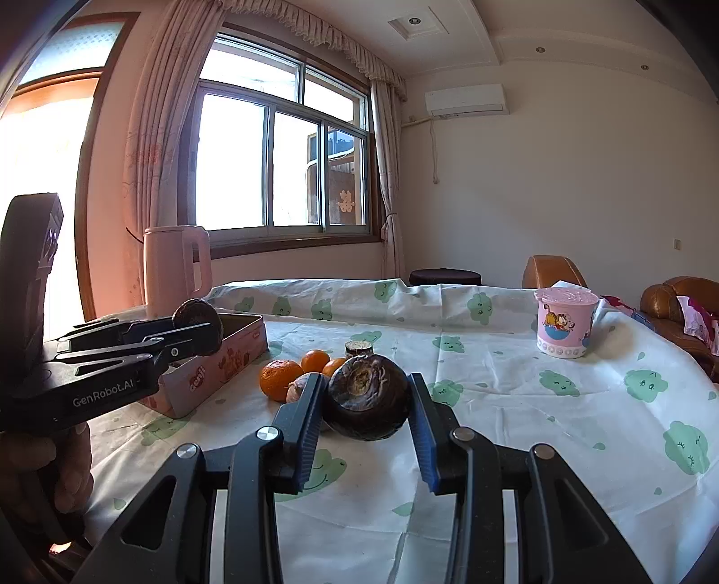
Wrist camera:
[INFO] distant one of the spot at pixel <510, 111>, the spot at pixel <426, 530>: the spot at pixel <510, 111>
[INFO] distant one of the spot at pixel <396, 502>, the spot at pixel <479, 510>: the spot at pixel <396, 502>
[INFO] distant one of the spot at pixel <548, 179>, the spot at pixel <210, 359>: the spot at pixel <548, 179>
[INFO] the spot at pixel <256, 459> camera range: 62 mm
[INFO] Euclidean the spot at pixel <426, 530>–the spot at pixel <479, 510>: 107 mm
